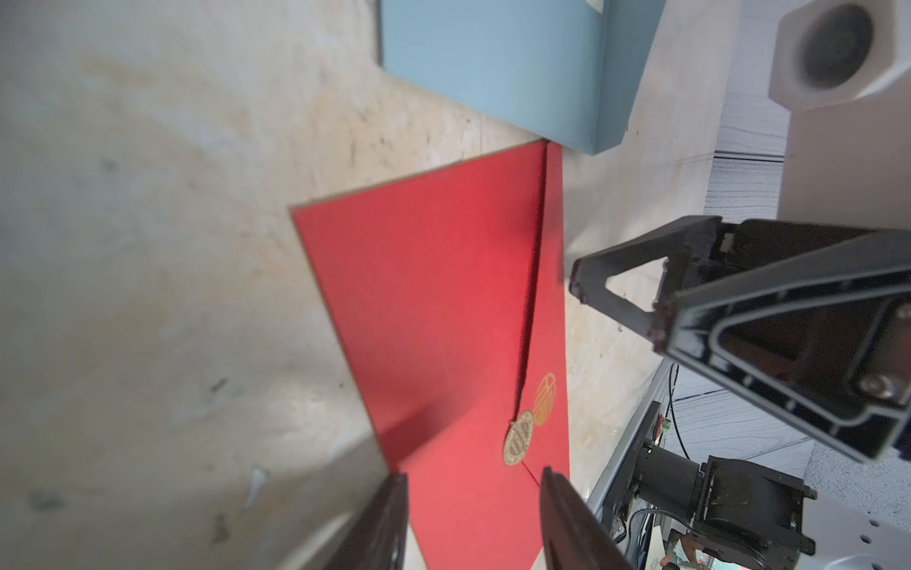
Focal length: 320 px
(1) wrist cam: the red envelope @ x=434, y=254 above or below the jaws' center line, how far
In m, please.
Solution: 0.060 up
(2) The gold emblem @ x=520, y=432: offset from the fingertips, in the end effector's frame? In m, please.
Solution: 0.025 to the right / 0.029 down / 0.044 forward
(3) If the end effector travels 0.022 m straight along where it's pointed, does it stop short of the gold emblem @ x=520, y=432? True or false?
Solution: true
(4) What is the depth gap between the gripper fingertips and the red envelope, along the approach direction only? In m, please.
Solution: 0.020
